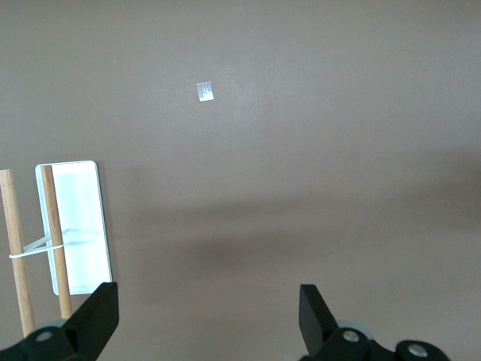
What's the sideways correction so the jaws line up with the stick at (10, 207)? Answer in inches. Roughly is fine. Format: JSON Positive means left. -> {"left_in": 11}
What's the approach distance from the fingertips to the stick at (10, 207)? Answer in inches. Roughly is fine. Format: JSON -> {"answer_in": 10}
